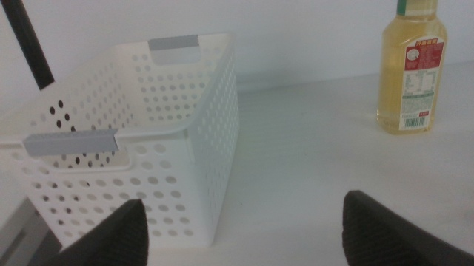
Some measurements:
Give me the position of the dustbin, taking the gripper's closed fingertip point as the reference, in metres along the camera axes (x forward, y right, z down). (0.125, -0.068, -0.020)
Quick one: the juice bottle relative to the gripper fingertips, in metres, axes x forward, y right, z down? (0.268, 0.198, -0.103)
